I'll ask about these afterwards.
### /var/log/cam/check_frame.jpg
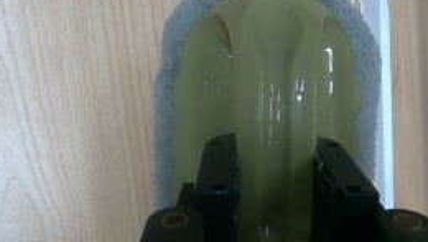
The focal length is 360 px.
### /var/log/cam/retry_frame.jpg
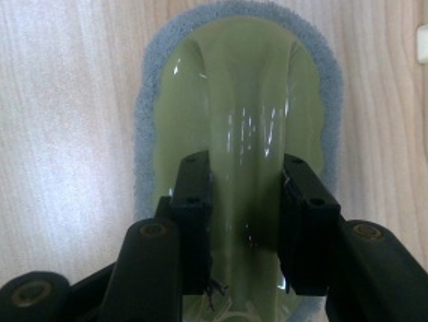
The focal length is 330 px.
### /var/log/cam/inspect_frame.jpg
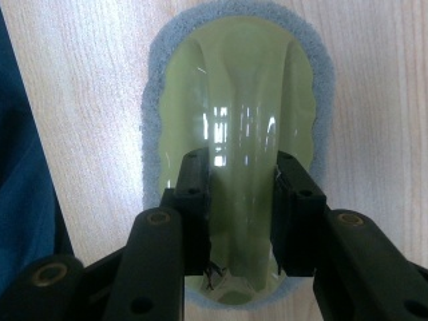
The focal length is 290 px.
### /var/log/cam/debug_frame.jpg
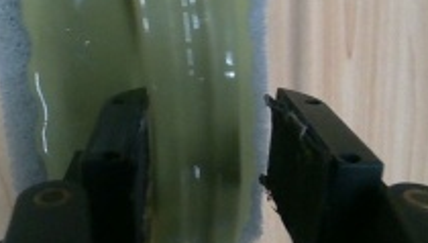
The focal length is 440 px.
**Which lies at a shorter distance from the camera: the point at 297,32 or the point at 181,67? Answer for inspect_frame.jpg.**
the point at 181,67

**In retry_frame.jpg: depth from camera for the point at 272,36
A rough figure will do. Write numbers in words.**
four inches

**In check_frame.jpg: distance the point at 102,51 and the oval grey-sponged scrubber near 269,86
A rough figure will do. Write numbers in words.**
five inches

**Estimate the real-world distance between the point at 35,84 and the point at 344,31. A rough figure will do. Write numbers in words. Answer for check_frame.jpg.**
five inches

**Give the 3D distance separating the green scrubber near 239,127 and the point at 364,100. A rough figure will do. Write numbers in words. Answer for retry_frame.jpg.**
five inches

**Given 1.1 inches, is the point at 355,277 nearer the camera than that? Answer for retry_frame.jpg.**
no

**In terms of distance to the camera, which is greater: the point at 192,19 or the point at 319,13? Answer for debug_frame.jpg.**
the point at 319,13

